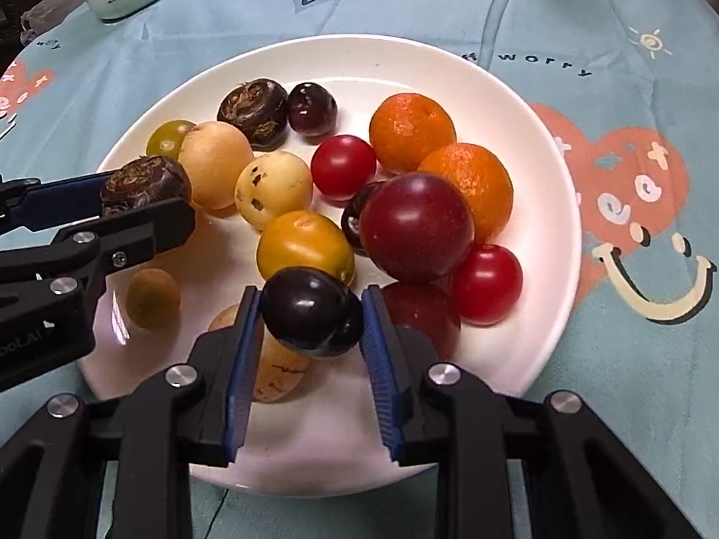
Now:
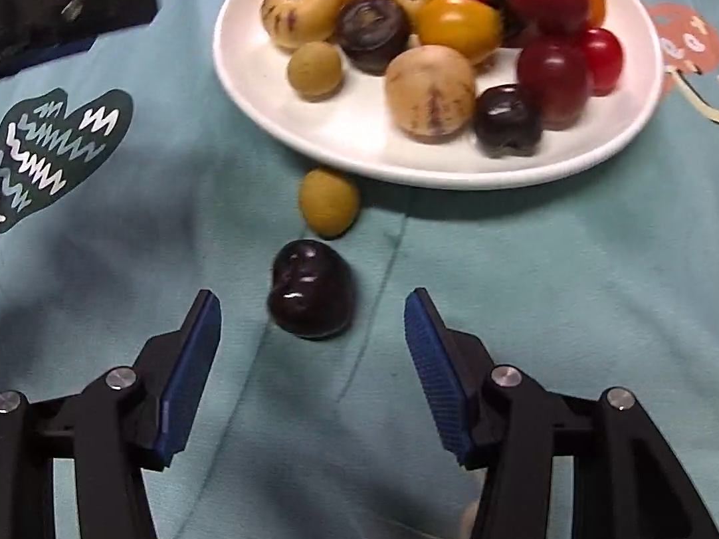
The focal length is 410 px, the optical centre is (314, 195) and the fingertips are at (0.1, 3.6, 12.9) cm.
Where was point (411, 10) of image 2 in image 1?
[257, 224]
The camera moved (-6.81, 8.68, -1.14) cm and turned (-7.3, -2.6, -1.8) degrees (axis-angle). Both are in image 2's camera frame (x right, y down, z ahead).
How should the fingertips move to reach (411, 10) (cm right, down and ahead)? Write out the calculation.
In image 1: (257, 224)
Lens distortion: too large to triangulate
Depth ≈ 20.1 cm
Right of the camera ≈ 5.3 cm
Down from the camera ≈ -10.0 cm
From the fingertips = (right, down, depth) − fingertips = (5.3, -10.0, 20.1) − (0.1, 3.6, 12.9) = (5.2, -13.6, 7.2) cm
Between the fingers? no
